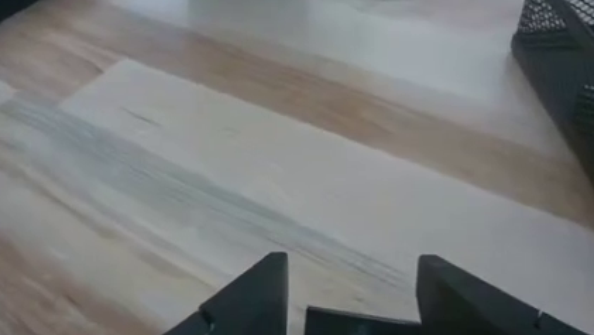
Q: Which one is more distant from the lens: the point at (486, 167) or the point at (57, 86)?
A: the point at (57, 86)
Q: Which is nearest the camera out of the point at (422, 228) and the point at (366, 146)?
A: the point at (422, 228)
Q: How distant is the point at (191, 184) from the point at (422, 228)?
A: 0.087 metres
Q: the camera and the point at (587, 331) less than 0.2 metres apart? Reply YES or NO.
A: YES
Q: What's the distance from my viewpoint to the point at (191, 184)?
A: 0.177 metres
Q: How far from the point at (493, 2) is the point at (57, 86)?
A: 0.227 metres
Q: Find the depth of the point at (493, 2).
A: 0.241 metres
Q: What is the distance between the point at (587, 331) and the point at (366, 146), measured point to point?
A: 0.096 metres
